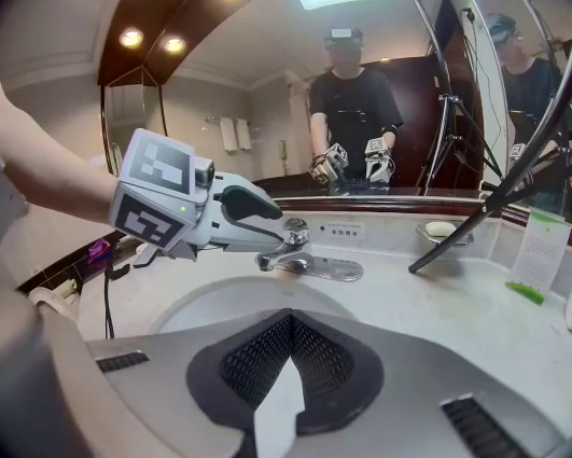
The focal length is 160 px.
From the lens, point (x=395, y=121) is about 67.9 cm away.
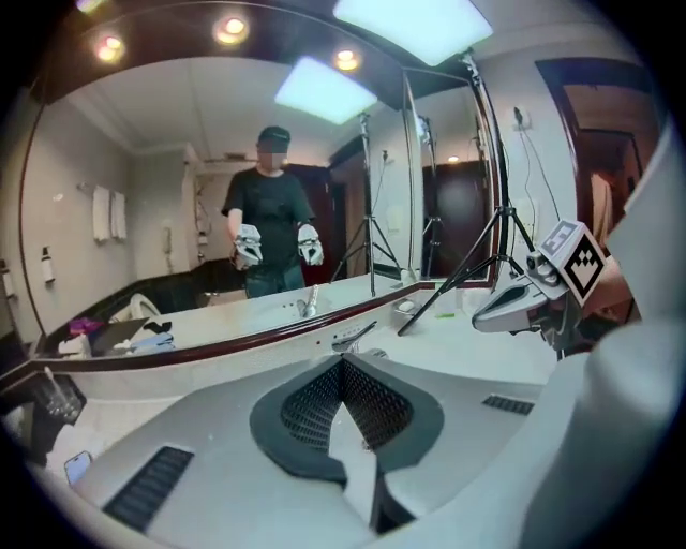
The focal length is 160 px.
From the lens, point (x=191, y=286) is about 125.0 cm away.
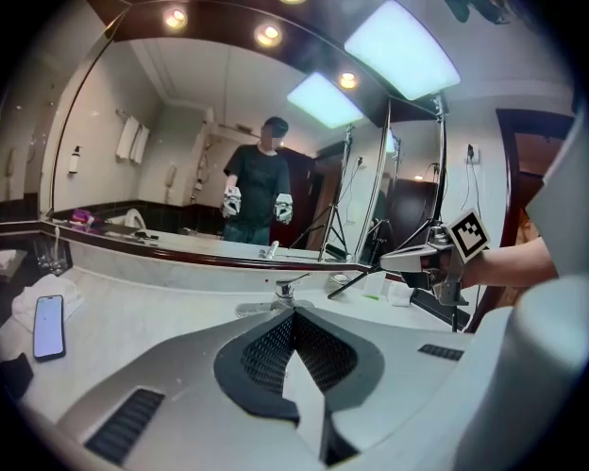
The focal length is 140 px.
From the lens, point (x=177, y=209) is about 136.9 cm away.
